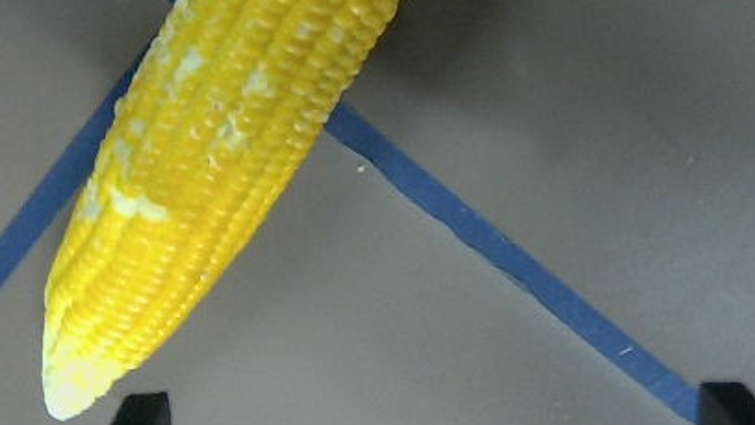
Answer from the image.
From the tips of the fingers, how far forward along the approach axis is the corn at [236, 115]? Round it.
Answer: It's 5 centimetres.
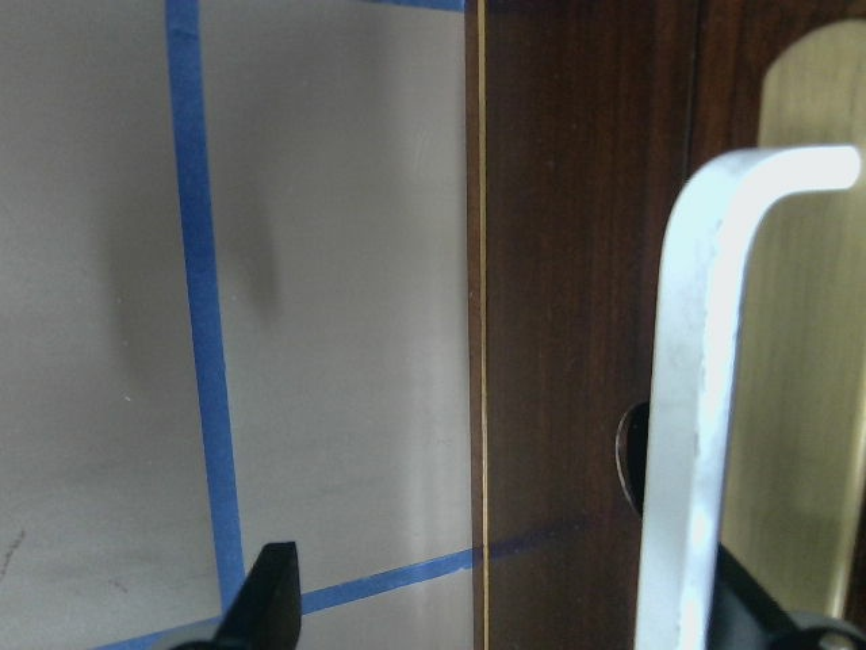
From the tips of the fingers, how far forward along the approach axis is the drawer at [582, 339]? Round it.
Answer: It's 4 centimetres.
